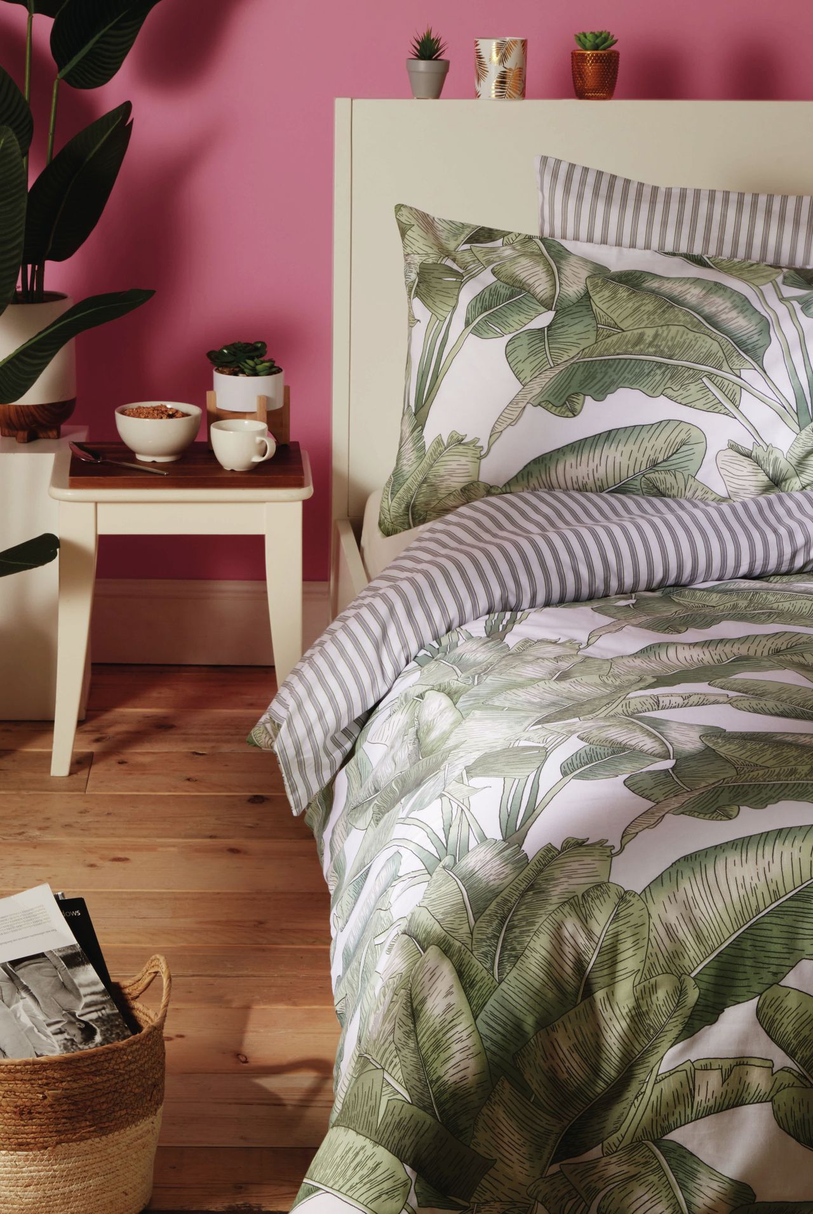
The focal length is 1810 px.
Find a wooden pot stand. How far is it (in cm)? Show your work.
Position in the image: (258, 414)
Edges: (207, 411), (289, 420)
Size in the image = √((289 − 207)² + (420 − 411)²) = 82 px
Actual size ≈ 13.7 cm
Distance = focal length × actual size ÷ size in the image = 1810 × 13.7 ÷ 82 = 302.4 cm
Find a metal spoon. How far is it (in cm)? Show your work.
Position in the image: (103, 459)
Edges: (70, 449), (167, 475)
Size in the image = √((167 − 70)² + (475 − 449)²) = 100 px
Actual size ≈ 15.8 cm
Distance = focal length × actual size ÷ size in the image = 1810 × 15.8 ÷ 100 = 286.0 cm
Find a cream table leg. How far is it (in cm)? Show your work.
Position in the image: (73, 623)
Edges: (61, 773), (80, 501)
Size in the image = √((80 − 61)² + (773 − 501)²) = 273 px
Actual size ≈ 42.5 cm
Distance = focal length × actual size ÷ size in the image = 1810 × 42.5 ÷ 273 = 281.8 cm
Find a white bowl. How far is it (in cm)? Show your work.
Position in the image: (158, 431)
Edges: (119, 432), (199, 427)
Size in the image = √((199 − 119)² + (432 − 427)²) = 80 px
Actual size ≈ 12.5 cm
Distance = focal length × actual size ÷ size in the image = 1810 × 12.5 ÷ 80 = 282.8 cm
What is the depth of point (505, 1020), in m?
1.75
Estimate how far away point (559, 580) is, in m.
2.26
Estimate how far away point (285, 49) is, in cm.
308.8
